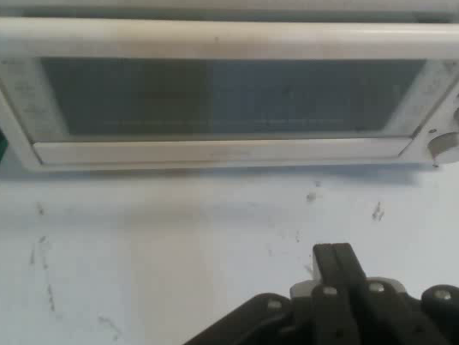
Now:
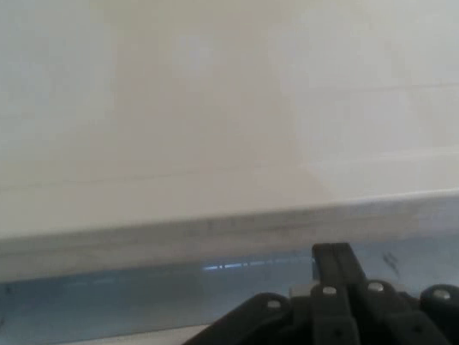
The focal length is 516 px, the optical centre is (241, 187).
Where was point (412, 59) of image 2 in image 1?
out of view
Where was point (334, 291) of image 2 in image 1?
on the gripper
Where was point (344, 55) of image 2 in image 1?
out of view
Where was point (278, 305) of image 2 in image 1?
on the gripper
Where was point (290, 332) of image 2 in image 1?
moved
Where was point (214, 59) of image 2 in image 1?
out of view
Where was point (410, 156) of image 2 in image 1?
out of view
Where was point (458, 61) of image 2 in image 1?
out of view
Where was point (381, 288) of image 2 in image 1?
on the gripper
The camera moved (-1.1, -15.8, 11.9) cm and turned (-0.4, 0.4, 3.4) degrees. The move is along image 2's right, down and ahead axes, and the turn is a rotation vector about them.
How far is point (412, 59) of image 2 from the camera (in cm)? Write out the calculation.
Match in image 1: out of view, so can't triangulate
Depth by eye ≈ 24.6 cm
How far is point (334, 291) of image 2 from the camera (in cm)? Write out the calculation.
Match in image 1: it moves with the camera, so can't triangulate
Depth by eye ≈ 13.7 cm
